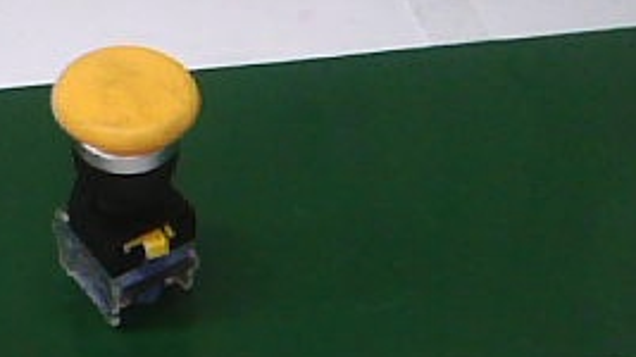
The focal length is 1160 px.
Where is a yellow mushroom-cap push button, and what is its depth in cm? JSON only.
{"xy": [125, 98], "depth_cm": 29.7}
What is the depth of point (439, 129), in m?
0.399
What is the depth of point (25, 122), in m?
0.397
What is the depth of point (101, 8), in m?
0.548
